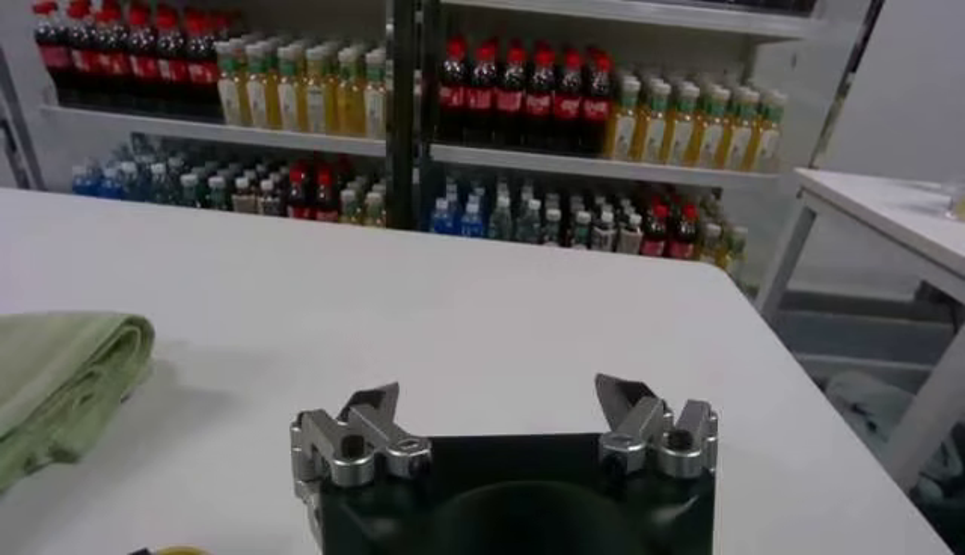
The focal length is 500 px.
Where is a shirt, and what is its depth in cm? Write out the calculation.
Pixel: (61, 370)
Edges: (77, 311), (77, 460)
Span in pixels = 460 − 311 = 149 px
Actual span ≈ 9.3 cm
Depth = focal length × actual span / span in pixels = 500 × 9.3 / 149 = 31.2 cm
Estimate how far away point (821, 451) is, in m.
0.354
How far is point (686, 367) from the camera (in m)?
0.429
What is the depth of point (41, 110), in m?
1.259
